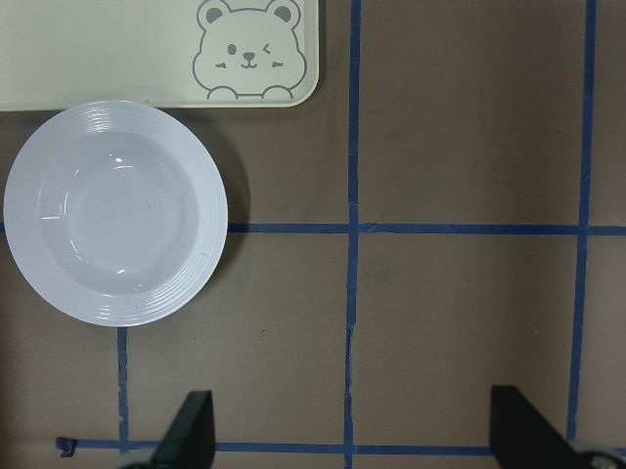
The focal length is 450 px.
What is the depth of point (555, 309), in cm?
47.9
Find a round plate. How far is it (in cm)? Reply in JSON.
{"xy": [115, 212], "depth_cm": 47.5}
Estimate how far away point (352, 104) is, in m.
0.467
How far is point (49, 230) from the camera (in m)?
0.461
